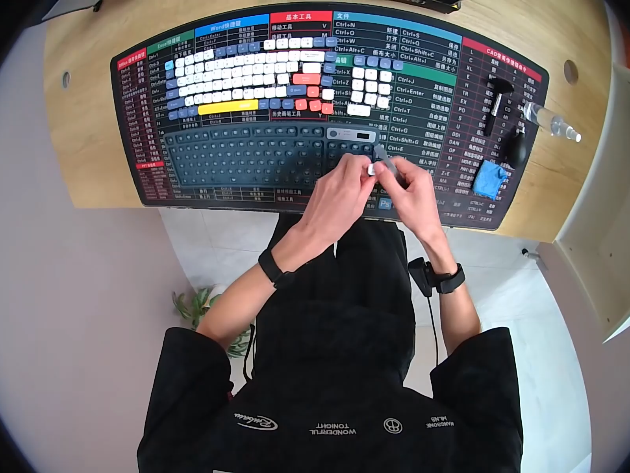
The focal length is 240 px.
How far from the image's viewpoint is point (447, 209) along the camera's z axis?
0.448m

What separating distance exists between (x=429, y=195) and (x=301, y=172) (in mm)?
224

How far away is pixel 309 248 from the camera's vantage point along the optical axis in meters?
0.331

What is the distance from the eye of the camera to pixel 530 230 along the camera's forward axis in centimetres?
45.1

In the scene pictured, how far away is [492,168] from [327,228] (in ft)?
1.155

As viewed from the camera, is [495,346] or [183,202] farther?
[183,202]

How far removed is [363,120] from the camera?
0.360 meters

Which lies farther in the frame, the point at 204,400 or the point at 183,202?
the point at 183,202

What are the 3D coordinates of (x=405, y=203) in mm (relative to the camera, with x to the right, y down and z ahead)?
(122, -46, 310)

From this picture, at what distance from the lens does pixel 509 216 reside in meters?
0.427

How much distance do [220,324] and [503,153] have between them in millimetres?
584

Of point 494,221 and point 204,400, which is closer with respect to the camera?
point 204,400

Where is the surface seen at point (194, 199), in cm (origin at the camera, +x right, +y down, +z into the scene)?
(-27.2, -8.4, 49.4)

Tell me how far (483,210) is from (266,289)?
46.7cm

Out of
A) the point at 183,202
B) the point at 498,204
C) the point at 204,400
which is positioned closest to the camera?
the point at 204,400

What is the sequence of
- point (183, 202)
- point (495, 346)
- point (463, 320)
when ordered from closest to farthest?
1. point (495, 346)
2. point (463, 320)
3. point (183, 202)

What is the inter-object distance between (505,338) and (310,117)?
0.473 m

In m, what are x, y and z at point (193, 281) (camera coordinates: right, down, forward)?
(-1.163, 0.417, 2.076)

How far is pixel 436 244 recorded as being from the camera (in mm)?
312

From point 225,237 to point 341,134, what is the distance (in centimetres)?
147.8

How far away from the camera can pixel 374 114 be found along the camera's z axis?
13.71 inches

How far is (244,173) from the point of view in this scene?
432 millimetres

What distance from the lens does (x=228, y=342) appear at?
0.342m
